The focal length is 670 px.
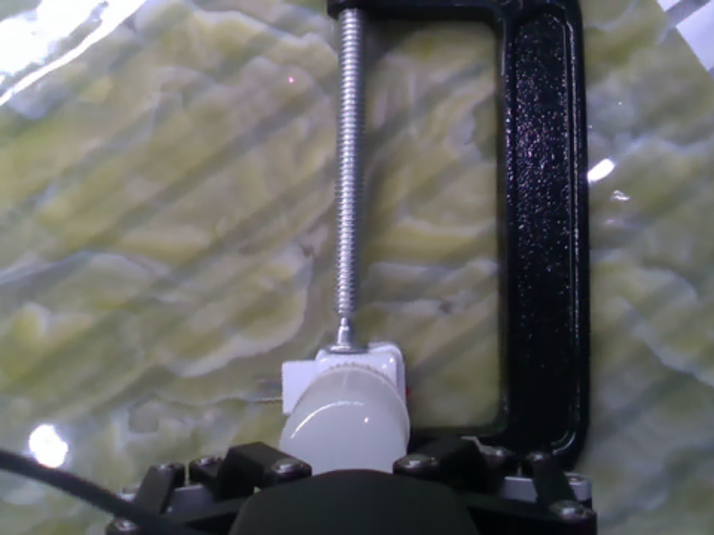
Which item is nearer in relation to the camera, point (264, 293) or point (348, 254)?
point (348, 254)

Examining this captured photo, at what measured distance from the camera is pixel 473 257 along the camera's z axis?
1.160ft

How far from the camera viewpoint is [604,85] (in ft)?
1.156

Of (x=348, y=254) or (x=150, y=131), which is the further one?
(x=150, y=131)

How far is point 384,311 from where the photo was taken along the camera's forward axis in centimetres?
35.5

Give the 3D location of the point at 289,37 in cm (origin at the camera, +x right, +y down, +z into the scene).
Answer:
(-3.6, -12.3, 35.9)

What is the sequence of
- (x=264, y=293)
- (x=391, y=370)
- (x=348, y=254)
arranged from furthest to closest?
1. (x=264, y=293)
2. (x=348, y=254)
3. (x=391, y=370)

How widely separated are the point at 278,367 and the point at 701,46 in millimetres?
280

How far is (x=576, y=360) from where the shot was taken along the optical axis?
0.339 metres

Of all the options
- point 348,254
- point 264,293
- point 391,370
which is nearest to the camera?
point 391,370

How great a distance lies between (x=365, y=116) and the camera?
357 mm

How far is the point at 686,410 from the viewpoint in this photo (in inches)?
13.72

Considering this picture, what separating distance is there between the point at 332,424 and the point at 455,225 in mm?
171

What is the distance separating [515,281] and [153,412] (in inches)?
7.91

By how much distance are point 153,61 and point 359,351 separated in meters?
0.190

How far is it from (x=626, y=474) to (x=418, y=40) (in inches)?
9.90

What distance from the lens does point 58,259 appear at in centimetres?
36.2

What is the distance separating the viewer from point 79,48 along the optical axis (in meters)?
0.363

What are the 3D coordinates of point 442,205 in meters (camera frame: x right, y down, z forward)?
(0.045, -0.033, 0.355)

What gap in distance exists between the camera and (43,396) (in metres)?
0.361

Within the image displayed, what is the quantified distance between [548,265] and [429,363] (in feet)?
0.261

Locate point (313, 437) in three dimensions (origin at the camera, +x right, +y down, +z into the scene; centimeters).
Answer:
(-1.4, 5.3, 21.0)

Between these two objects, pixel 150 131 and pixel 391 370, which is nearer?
pixel 391 370
